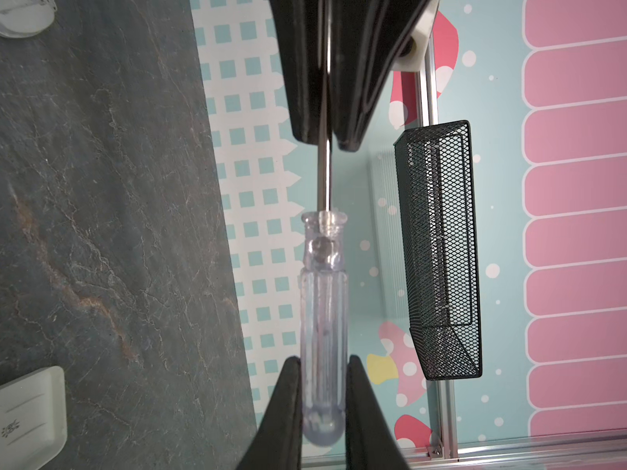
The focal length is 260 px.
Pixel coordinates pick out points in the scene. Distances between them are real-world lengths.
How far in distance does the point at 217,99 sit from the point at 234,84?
0.143 feet

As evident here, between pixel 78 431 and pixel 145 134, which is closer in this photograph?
pixel 78 431

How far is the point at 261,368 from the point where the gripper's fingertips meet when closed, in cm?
58.9

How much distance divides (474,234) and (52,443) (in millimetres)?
463

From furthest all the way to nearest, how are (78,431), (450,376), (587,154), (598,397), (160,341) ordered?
(598,397) → (587,154) → (450,376) → (160,341) → (78,431)

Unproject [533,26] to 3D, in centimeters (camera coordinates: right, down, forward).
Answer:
(43.4, -38.6, 48.7)

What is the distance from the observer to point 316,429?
65 millimetres

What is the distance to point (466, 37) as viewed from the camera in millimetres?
494

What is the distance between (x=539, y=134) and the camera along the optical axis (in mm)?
519

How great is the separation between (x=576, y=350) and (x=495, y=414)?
0.230 metres

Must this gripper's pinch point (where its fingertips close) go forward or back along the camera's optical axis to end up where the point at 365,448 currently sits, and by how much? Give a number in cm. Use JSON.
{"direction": "back", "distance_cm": 4.0}

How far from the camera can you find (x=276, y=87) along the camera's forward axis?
51.9cm

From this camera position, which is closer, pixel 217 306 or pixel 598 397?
pixel 217 306

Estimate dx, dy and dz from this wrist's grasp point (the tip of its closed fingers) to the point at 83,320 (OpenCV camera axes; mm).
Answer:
(-190, 18, 130)

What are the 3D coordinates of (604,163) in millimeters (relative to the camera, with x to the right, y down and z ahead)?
(611, -140, 522)

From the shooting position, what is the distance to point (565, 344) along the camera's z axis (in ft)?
1.922

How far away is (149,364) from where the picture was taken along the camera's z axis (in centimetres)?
29.5

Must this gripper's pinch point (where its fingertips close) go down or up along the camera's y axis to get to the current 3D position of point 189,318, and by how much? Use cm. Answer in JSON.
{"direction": "down", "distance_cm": 6.1}

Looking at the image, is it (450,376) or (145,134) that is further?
(450,376)

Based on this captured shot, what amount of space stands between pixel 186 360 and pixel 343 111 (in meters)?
0.384

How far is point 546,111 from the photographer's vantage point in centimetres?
51.1

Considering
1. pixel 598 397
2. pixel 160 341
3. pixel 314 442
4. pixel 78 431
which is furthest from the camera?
pixel 598 397

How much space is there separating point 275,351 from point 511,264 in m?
0.556

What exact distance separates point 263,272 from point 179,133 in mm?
302

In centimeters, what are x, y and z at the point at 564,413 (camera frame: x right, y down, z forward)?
(58.9, 39.1, 60.9)

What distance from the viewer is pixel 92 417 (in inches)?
8.98

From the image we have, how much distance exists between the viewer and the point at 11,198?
0.183 m
